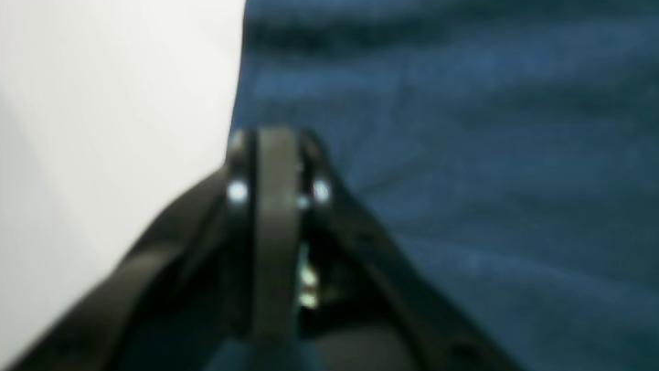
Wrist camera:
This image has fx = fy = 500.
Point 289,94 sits 18.1 cm from the camera.
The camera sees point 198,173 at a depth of 18.3 cm.
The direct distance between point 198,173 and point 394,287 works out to 12.4 cm.
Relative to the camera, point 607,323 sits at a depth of 17.5 cm.
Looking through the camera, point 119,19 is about 18.4 cm away.
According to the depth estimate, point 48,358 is 5.7 cm from the camera.
